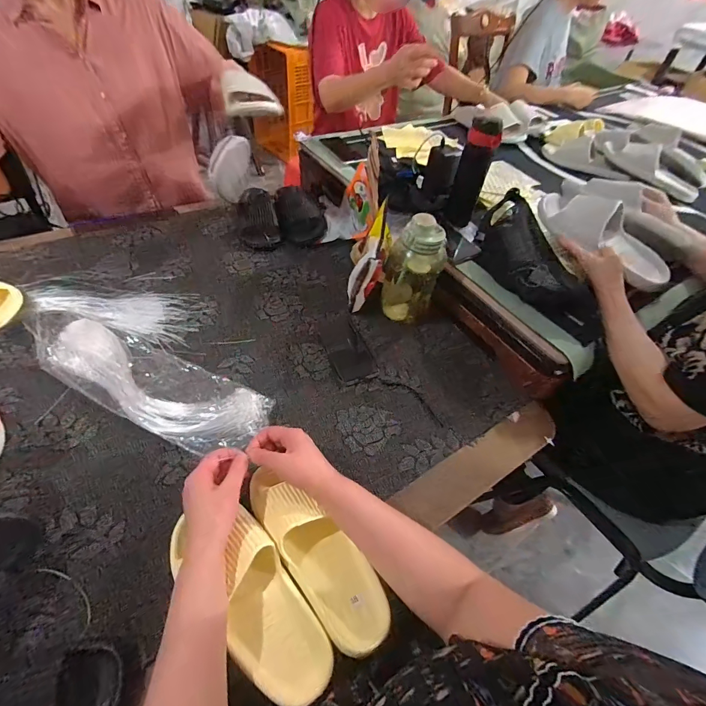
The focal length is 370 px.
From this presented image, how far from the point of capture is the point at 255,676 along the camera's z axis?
39.0cm

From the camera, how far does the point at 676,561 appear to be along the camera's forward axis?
1.127 metres

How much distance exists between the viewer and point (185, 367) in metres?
0.644

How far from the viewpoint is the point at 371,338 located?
2.447 feet

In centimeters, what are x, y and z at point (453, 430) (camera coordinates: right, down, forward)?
(17.1, 13.3, 63.0)

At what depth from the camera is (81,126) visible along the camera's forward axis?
0.830 m

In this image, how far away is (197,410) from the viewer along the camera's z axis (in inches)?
22.97

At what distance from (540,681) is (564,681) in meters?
0.016

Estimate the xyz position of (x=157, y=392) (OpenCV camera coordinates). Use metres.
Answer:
(-0.319, 0.064, 0.595)

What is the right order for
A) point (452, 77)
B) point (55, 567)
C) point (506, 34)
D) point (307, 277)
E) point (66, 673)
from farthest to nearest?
point (506, 34) > point (452, 77) > point (307, 277) > point (55, 567) > point (66, 673)

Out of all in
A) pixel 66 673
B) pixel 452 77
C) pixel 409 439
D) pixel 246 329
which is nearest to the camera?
pixel 66 673

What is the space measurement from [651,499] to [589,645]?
1.960ft

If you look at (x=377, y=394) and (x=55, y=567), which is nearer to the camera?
(x=55, y=567)

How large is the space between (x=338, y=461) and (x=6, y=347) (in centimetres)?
62.1

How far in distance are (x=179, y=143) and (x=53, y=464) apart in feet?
2.746

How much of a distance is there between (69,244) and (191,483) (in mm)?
720

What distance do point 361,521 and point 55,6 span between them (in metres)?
1.120

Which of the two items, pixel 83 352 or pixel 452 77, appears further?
pixel 452 77

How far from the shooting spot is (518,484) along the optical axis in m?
1.064

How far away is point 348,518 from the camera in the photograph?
442 millimetres

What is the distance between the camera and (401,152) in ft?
3.593

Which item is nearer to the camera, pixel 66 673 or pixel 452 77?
pixel 66 673

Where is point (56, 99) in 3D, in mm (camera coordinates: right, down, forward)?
(-644, -550, 786)
